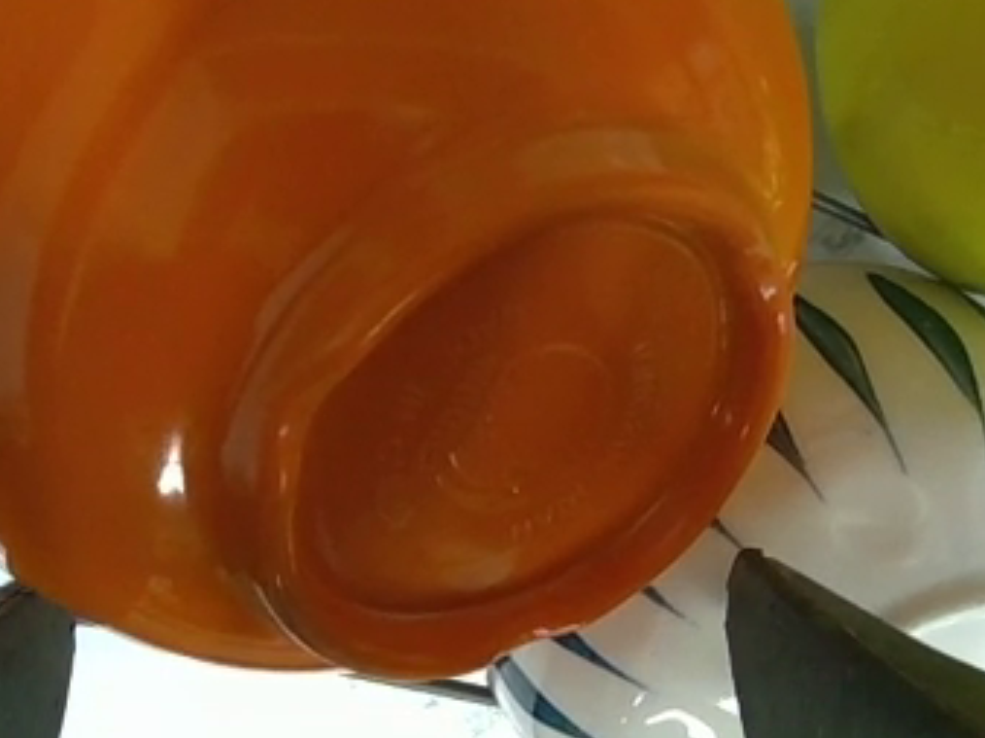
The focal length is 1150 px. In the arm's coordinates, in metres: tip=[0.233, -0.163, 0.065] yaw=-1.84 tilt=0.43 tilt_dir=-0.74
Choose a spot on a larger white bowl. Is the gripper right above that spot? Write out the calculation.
Larger white bowl: at (939, 476)
Going straight down, the gripper lands at: (328, 396)
Error right in the image ≈ 0.070 m
Error up in the image ≈ 0.015 m (measured in the arm's xy plane; from this camera angle, the point appears below the landing spot)
Image right, in the arm's axes = (cos(yaw), sin(yaw)) = (cos(-1.84), sin(-1.84)) = (-0.266, -0.964)
Image up, in the arm's axes = (-sin(yaw), cos(yaw)) = (0.964, -0.266)
Move = error right × image right + error up × image up = 0.070 × (-0.266, -0.964) + 0.015 × (0.964, -0.266) = (-0.004, -0.071) m
Goal = tip + move = (0.233, -0.163) + (-0.004, -0.071) = (0.229, -0.234) m
Length of the move = √((-0.004)² + (-0.071)²) = 0.071 m
Lined up (within 0.02 m)? 0.071 ≥ 0.02, so no
